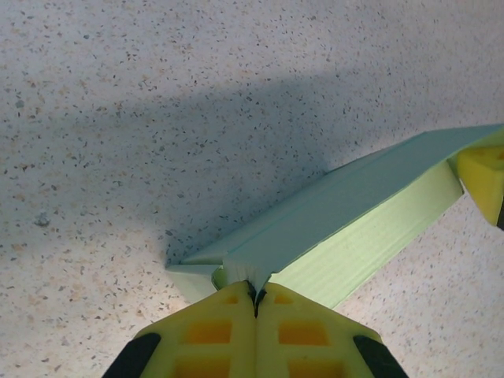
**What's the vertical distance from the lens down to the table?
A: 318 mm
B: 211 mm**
B: 211 mm

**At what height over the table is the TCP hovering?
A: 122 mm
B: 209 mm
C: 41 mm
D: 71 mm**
A: 122 mm

